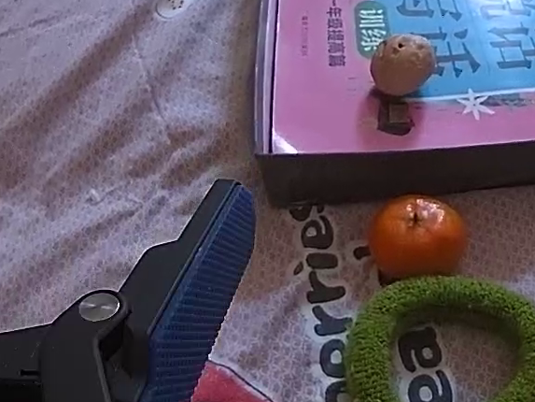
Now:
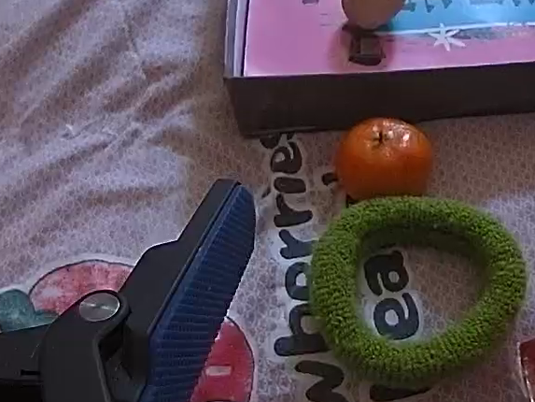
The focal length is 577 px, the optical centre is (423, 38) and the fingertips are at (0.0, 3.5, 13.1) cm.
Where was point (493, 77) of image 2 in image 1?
[524, 151]
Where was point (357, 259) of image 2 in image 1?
[392, 339]
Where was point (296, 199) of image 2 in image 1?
[329, 275]
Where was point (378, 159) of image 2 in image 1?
[413, 240]
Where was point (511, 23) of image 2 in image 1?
out of view
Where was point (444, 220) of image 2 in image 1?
[479, 301]
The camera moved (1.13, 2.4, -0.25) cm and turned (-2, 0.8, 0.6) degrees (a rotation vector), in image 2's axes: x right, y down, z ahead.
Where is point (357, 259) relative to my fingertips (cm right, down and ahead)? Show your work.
Same point in image 1: (392, 339)
Lens distortion: too large to triangulate
Depth ≈ 19.7 cm
Right of the camera ≈ -2.4 cm
Down from the camera ≈ 8.0 cm
Offset = (right, down, depth) − fingertips = (-2.4, 8.0, 19.7) − (0.0, 3.5, 13.1) = (-2.4, 4.5, 6.6) cm
Would the fingertips close on that exact spot? no
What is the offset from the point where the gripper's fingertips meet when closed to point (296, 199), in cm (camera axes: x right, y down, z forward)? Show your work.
Same point in image 1: (329, 275)
Lens distortion: too large to triangulate
Depth ≈ 23.0 cm
Right of the camera ≈ -5.3 cm
Down from the camera ≈ 6.7 cm
Offset = (right, down, depth) − fingertips = (-5.3, 6.7, 23.0) − (0.0, 3.5, 13.1) = (-5.3, 3.2, 9.9) cm
Would the fingertips close on that exact spot? no
